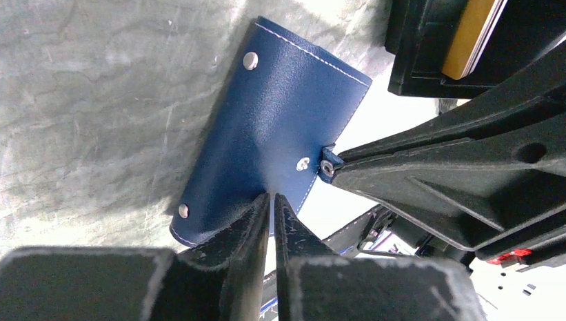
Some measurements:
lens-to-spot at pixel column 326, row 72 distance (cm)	12.3
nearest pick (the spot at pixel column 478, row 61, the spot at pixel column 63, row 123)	spot at pixel column 63, row 123
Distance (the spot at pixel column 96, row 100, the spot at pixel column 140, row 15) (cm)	3.1
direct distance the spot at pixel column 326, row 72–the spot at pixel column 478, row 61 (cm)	10.2
